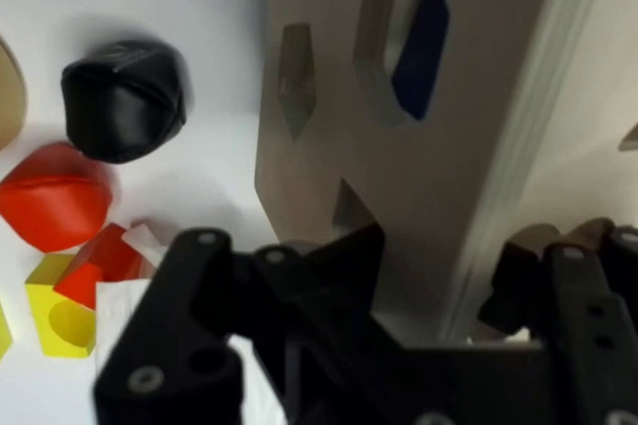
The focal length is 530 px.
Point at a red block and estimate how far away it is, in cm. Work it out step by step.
Location: (53, 197)
Edge pixels: (23, 159), (93, 236)
Span in pixels = √((93 - 23)² + (236 - 159)²) = 104 px
Actual span ≈ 5.4 cm
Depth = focal length · actual span / span in pixels = 530 · 5.4 / 104 = 27.5 cm
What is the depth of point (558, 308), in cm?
10.0
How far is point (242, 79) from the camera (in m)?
0.276
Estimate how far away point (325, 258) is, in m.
0.129
